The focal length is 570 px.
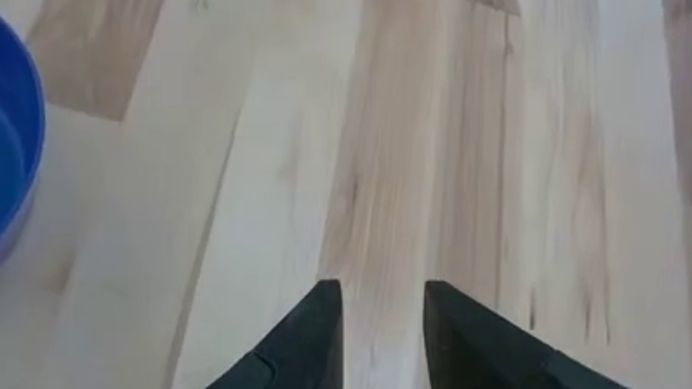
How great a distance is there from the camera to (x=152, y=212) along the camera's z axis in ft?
0.678

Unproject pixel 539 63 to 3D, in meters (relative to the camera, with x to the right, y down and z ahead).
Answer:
(0.097, -0.066, 0.286)

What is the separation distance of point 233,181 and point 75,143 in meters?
0.060

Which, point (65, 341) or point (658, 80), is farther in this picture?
point (658, 80)

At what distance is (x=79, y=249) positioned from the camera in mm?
195

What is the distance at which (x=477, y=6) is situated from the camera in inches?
11.35

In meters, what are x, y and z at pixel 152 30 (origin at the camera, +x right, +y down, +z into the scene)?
(-0.081, -0.069, 0.234)

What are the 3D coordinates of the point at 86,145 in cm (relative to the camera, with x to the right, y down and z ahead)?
(-9.8, -1.9, 20.9)

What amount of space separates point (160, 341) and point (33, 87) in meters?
0.092

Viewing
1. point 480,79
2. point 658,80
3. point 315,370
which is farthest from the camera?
point 658,80

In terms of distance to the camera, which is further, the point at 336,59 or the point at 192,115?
the point at 336,59

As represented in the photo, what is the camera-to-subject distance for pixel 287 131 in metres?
0.234

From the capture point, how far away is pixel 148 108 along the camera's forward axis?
22.1cm

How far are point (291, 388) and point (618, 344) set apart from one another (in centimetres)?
21.8

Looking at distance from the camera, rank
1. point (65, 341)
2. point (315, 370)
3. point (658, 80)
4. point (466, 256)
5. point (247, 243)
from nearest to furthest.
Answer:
point (315, 370), point (65, 341), point (247, 243), point (466, 256), point (658, 80)

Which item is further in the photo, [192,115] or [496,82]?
[496,82]

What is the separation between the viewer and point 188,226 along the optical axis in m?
0.209

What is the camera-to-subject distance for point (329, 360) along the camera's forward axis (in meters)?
0.075

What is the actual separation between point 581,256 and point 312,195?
123mm

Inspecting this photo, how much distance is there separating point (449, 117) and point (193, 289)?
13.6 cm

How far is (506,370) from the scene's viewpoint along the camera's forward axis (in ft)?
0.228

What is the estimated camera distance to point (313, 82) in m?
0.246

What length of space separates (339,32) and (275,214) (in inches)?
3.73
